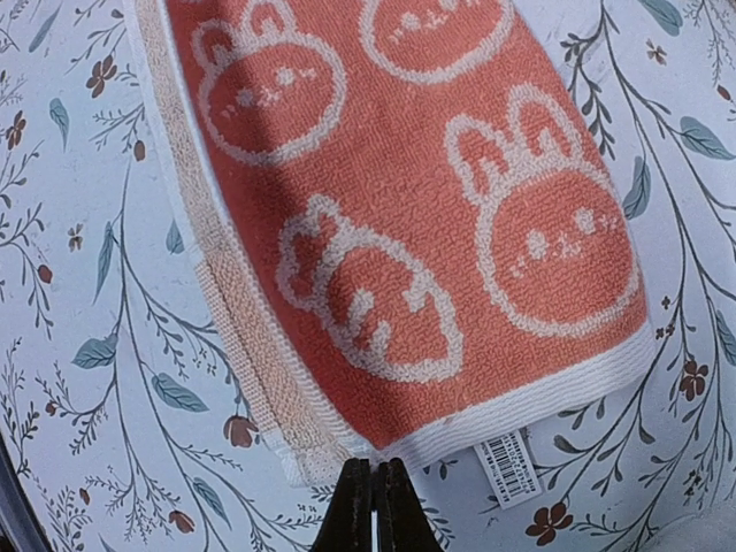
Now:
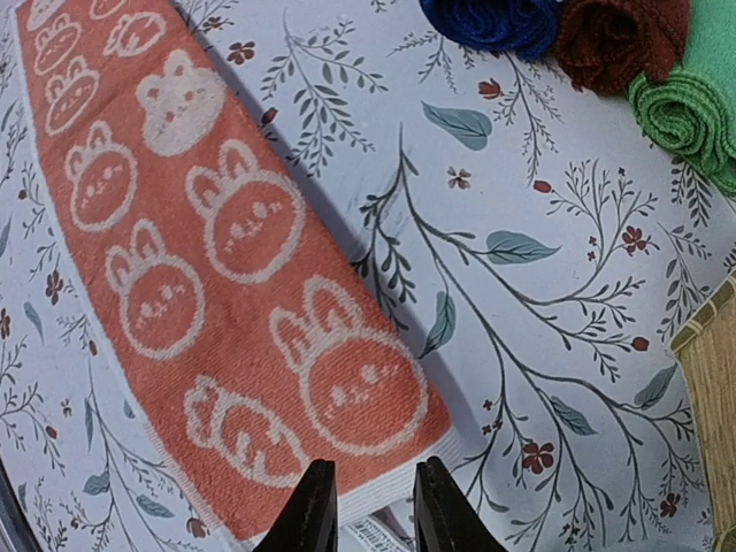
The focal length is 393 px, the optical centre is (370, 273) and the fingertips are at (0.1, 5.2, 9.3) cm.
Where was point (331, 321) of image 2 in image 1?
[544, 142]
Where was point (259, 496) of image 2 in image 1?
[364, 392]
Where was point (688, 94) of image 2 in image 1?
out of view
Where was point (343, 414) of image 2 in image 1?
[538, 272]
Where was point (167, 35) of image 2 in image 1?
out of view
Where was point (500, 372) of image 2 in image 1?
[682, 267]
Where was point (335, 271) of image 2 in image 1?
[550, 86]
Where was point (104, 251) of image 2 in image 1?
[196, 23]
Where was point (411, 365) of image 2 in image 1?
[624, 223]
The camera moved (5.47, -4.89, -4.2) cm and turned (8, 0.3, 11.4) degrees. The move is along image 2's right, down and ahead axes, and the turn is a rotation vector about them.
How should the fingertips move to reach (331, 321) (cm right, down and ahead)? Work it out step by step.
In image 1: (544, 142)
Lens distortion: large, but it has little effect on this depth
Without the rotation = (544, 142) rotated by (-8, -0.3, -11.4) degrees = (512, 171)
Parallax in x = 512 - 331 = 181 px
Pixels from centre = 512 - 370 = 142 px
Depth = (focal length * move right - pixels from centre * move ahead) / parallax = (393 * 5.47 - 142 * (-4.2)) / 181 = (2149.71 - (-596.4)) / 181 = 2746.11 / 181 = 15.2 cm
Right of the camera = (x - centre x) * depth / focal length = (331 - 370) * 15.2 / 393 = -1.5 cm
Down from the camera = (y - centre y) * depth / focal length = (321 - 273) * 15.2 / 393 = 1.9 cm
Offset = (right, down, depth) - fingertips = (-1.5, 1.9, 15.2) - (0.1, 5.2, 9.3) = (-1.6, -3.3, 5.9) cm
Between the fingers? no
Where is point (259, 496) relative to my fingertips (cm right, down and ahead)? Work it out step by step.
In image 1: (364, 392)
Lens distortion: too large to triangulate
Depth ≈ 14.7 cm
Right of the camera ≈ -4.8 cm
Down from the camera ≈ 9.7 cm
Offset = (right, down, depth) - fingertips = (-4.8, 9.7, 14.7) - (0.1, 5.2, 9.3) = (-4.9, 4.5, 5.4) cm
Between the fingers? no
